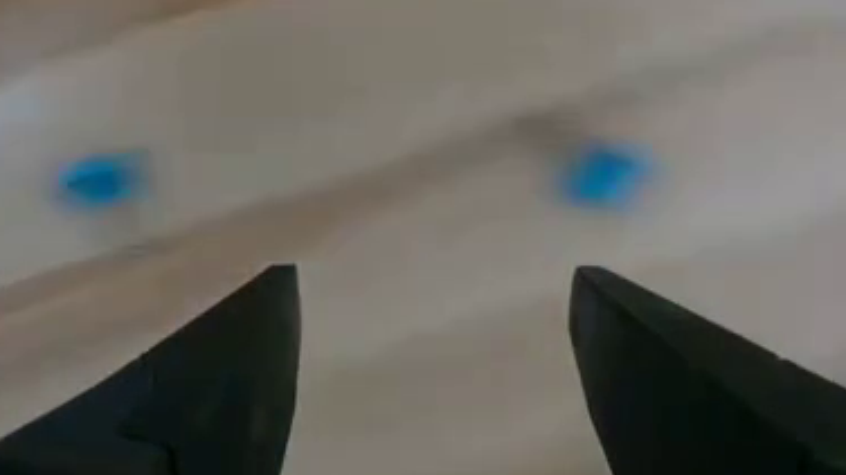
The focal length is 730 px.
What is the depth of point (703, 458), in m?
0.071
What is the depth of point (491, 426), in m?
0.200
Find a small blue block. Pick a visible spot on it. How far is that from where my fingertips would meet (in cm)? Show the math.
Where the fingertips would meet: pixel (438, 297), depth ≈ 11.0 cm
Small blue block: pixel (606, 169), depth ≈ 16.8 cm
Forward = object depth − fingertip depth = 16.8 − 11.0 = 5.8 cm
Right of the fingertips ≈ 4.4 cm
Down from the fingertips ≈ -1.9 cm
Total distance = √(forward² + right² + down²) = √(5.8² + 4.4² + (-1.9)²) = 7.5 cm
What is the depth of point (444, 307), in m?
0.183
